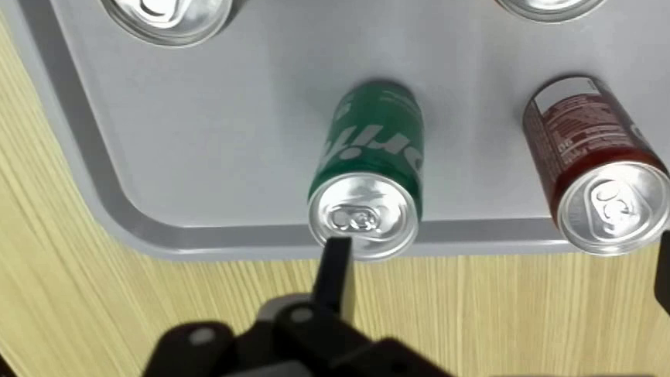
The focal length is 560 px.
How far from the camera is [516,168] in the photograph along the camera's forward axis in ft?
1.190

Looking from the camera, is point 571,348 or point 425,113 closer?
point 425,113

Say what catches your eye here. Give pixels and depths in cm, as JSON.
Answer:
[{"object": "table", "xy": [479, 306], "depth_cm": 43.7}]

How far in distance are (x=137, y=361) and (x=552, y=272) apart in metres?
0.361

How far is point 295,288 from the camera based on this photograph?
44.7 centimetres

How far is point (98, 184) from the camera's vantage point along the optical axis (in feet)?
1.295

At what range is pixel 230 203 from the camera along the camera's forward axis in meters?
0.405

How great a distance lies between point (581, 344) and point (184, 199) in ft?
1.095

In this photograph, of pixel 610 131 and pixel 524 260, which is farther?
pixel 524 260

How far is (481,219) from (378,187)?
15.3cm

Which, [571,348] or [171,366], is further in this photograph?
[571,348]

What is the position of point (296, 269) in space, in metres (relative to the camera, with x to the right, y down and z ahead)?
(-0.028, 0.062, 0.436)

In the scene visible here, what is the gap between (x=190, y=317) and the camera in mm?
478

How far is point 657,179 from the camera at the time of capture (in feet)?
0.789

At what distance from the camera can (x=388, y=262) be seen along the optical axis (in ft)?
1.386

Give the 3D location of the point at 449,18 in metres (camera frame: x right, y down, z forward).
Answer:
(0.065, -0.097, 0.315)

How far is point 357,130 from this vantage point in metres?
0.287

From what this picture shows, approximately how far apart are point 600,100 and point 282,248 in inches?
9.10
